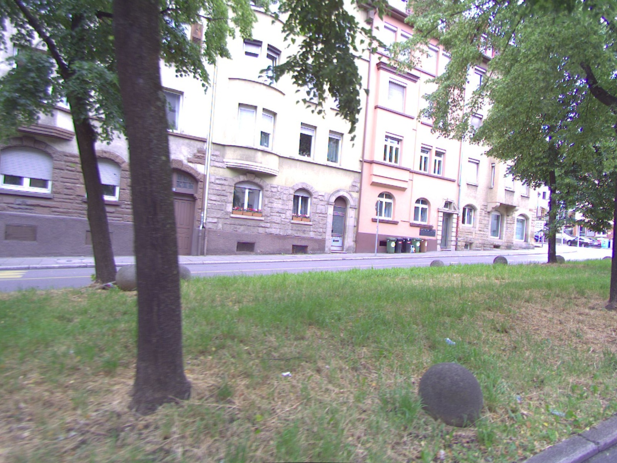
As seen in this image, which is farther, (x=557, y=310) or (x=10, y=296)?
(x=557, y=310)

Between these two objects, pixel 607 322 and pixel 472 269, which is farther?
pixel 472 269

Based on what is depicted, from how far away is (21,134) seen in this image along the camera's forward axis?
1422 cm

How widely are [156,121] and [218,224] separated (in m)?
15.7

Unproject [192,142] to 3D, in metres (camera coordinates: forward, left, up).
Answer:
(17.52, 5.34, 3.95)

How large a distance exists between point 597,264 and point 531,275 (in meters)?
6.05

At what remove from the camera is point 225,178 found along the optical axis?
60.2ft

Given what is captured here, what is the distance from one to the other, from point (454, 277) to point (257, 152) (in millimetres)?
12244

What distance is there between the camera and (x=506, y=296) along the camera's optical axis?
6755mm

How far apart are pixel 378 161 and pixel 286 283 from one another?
17.1 meters

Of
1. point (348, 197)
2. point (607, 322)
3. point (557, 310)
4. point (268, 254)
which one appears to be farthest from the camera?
point (348, 197)

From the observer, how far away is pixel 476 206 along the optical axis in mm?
28240

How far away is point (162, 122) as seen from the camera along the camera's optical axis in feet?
9.41

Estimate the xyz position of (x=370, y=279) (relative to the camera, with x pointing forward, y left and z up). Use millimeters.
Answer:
(8052, -1320, -968)

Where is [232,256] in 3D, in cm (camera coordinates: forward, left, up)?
(1672, 336, -103)

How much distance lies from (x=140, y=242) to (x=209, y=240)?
51.4 feet

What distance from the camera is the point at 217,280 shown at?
281 inches

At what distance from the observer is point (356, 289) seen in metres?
6.85

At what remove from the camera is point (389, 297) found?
19.9ft

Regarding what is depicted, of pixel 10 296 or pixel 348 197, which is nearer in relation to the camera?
pixel 10 296

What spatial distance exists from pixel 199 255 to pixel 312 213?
695 cm

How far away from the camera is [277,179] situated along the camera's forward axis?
19.8 meters

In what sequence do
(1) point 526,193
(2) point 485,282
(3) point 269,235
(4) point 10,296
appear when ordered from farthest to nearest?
(1) point 526,193 > (3) point 269,235 > (2) point 485,282 > (4) point 10,296
